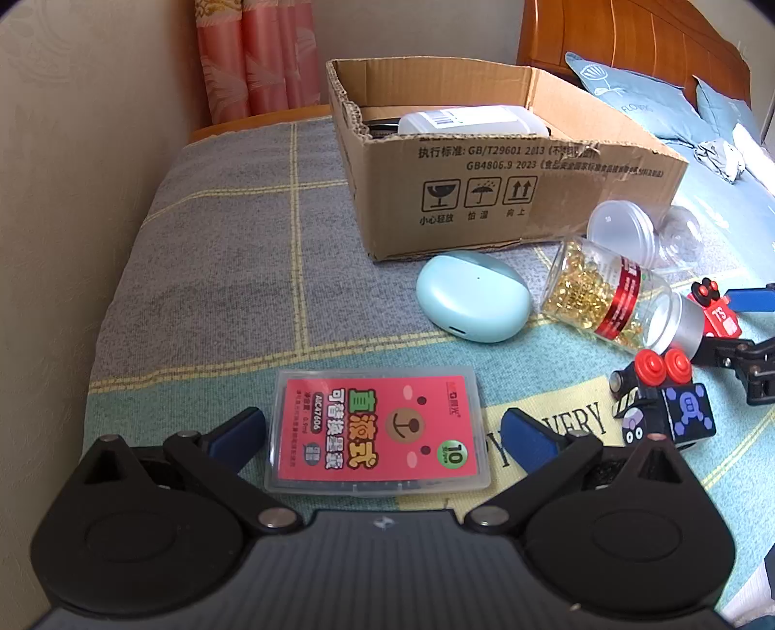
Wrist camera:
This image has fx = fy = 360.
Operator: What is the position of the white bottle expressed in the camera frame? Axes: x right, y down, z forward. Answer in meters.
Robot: 0.050, -0.109, 0.168
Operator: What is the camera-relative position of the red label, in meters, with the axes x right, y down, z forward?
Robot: -0.002, 0.043, 0.137
